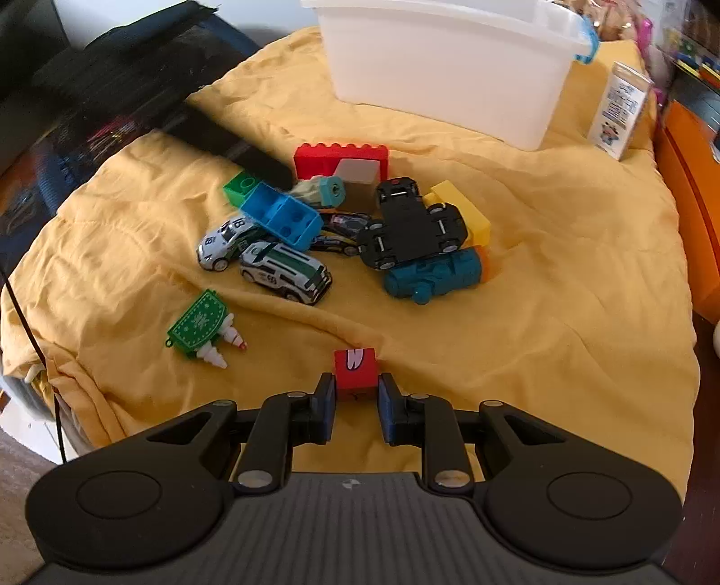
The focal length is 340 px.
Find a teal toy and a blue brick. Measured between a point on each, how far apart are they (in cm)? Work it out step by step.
Teal toy: at (434, 274), depth ≈ 18.9 cm
Blue brick: at (283, 216), depth ≈ 19.3 cm
Gap in the image plane ≈ 9.6 cm
Depth gap = 19.3 − 18.9 = 0.4 cm
Straight-line distance = √(gap in the image plane² + depth gap²) = √(9.6² + 0.4²) = 9.6 cm
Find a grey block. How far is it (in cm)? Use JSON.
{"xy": [357, 173], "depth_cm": 22.2}
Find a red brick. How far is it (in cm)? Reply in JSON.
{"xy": [339, 154], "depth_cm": 23.8}
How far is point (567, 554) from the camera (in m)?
0.033
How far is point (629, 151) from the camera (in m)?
0.283
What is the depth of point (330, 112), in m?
0.320
